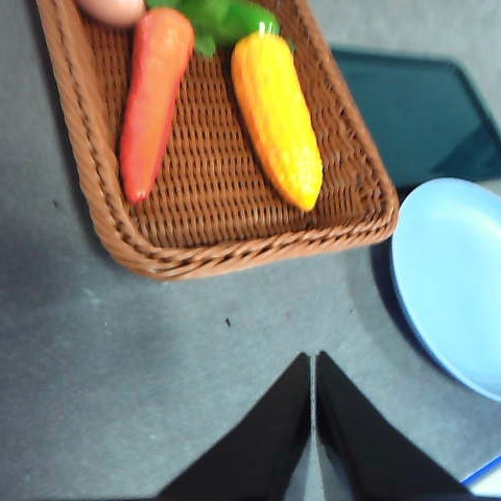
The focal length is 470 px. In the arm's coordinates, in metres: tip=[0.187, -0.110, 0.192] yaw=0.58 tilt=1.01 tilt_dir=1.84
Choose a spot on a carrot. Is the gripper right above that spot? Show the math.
Carrot: at (151, 99)
Where the gripper would land: (175, 468)
Offset right in the picture ~ -0.057 m
Offset up in the picture ~ 0.201 m
Picture right, in the arm's axes = (cos(yaw), sin(yaw)) = (cos(0.58), sin(0.58)) = (0.836, 0.548)
Picture up, in the arm's axes = (-sin(yaw), cos(yaw)) = (-0.548, 0.836)
Move = offset right * picture right + offset up * picture up = -0.057 * (0.836, 0.548) + 0.201 * (-0.548, 0.836) = (-0.158, 0.137) m
Target = tip + move = (0.187, -0.110) + (-0.158, 0.137) = (0.029, 0.027) m
Distance to move = sqrt((-0.158)**2 + 0.137**2) = 0.209 m
Lined up (within 0.02 m)? 0.209 >= 0.02, so no
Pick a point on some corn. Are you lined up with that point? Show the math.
Corn: at (277, 117)
Where the gripper would land: (175, 468)
Offset right in the picture ~ 0.024 m
Offset up in the picture ~ 0.217 m
Picture right, in the arm's axes = (cos(yaw), sin(yaw)) = (cos(0.58), sin(0.58)) = (0.836, 0.548)
Picture up, in the arm's axes = (-sin(yaw), cos(yaw)) = (-0.548, 0.836)
Move = offset right * picture right + offset up * picture up = 0.024 * (0.836, 0.548) + 0.217 * (-0.548, 0.836) = (-0.099, 0.195) m
Target = tip + move = (0.187, -0.110) + (-0.099, 0.195) = (0.088, 0.085) m
Distance to move = sqrt((-0.099)**2 + 0.195**2) = 0.219 m
Lined up (within 0.02 m)? 0.219 >= 0.02, so no
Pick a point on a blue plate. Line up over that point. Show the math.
Blue plate: at (483, 287)
Where the gripper would land: (175, 468)
Offset right in the picture ~ 0.256 m
Offset up in the picture ~ 0.167 m
Picture right, in the arm's axes = (cos(yaw), sin(yaw)) = (cos(0.58), sin(0.58)) = (0.836, 0.548)
Picture up, in the arm's axes = (-sin(yaw), cos(yaw)) = (-0.548, 0.836)
Move = offset right * picture right + offset up * picture up = 0.256 * (0.836, 0.548) + 0.167 * (-0.548, 0.836) = (0.122, 0.280) m
Target = tip + move = (0.187, -0.110) + (0.122, 0.280) = (0.309, 0.170) m
Distance to move = sqrt(0.122**2 + 0.280**2) = 0.305 m
Lined up before the move (within 0.02 m)? 0.305 >= 0.02, so no
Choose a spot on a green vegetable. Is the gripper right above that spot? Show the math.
Green vegetable: at (222, 18)
Where the gripper would land: (175, 468)
Offset right in the picture ~ -0.024 m, after correcting for the viewing angle (in raw pixels, the point is right of the landing spot)
Offset up in the picture ~ 0.301 m
Picture right, in the arm's axes = (cos(yaw), sin(yaw)) = (cos(0.58), sin(0.58)) = (0.836, 0.548)
Picture up, in the arm's axes = (-sin(yaw), cos(yaw)) = (-0.548, 0.836)
Move = offset right * picture right + offset up * picture up = -0.024 * (0.836, 0.548) + 0.301 * (-0.548, 0.836) = (-0.185, 0.238) m
Target = tip + move = (0.187, -0.110) + (-0.185, 0.238) = (0.002, 0.128) m
Distance to move = sqrt((-0.185)**2 + 0.238**2) = 0.301 m
Lined up (within 0.02 m)? 0.301 >= 0.02, so no
